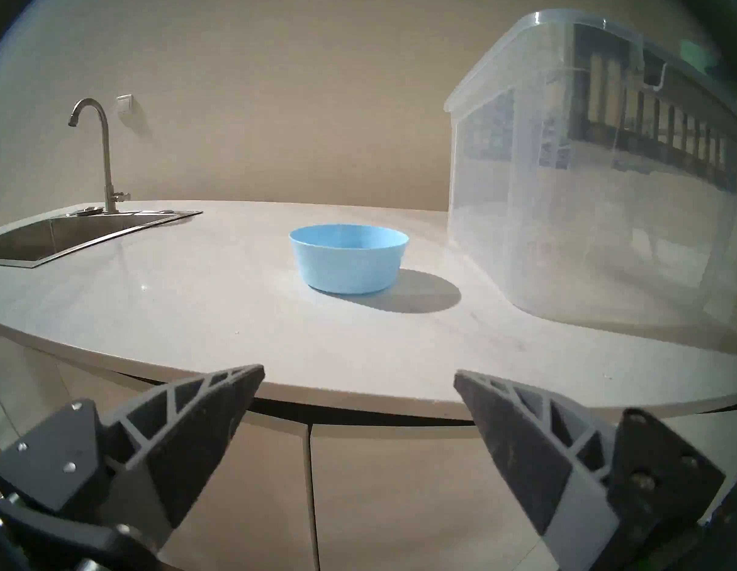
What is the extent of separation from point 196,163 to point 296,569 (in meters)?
1.305

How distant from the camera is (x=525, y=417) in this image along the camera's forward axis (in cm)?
7.2

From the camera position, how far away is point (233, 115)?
1.024 m

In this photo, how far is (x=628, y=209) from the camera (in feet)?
0.659

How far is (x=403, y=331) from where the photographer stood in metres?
0.216

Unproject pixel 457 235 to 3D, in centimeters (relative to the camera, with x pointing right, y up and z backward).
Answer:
(14.7, 8.2, -48.1)

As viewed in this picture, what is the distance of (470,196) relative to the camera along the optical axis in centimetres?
39.6

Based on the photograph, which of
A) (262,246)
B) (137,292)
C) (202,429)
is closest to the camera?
(202,429)

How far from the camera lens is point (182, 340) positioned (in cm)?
18.4

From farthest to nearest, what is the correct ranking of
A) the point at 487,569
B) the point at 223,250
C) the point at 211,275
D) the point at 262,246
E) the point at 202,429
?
the point at 262,246, the point at 223,250, the point at 211,275, the point at 487,569, the point at 202,429

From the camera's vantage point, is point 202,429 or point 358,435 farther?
point 358,435

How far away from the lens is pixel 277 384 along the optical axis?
154 mm

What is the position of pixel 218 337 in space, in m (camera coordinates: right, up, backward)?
(-0.101, -0.035, -0.192)

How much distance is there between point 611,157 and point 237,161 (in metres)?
1.195

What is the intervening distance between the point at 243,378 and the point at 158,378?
106mm

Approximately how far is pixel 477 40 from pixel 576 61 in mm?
1089

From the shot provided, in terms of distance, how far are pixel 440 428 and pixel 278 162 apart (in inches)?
45.56

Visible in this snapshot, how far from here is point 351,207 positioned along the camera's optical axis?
0.917 metres

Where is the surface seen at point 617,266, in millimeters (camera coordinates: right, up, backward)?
(204, 16, -220)

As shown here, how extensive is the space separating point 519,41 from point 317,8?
1093 millimetres

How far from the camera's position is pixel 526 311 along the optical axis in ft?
0.851

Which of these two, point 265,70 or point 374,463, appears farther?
point 265,70

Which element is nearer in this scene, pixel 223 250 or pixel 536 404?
pixel 536 404
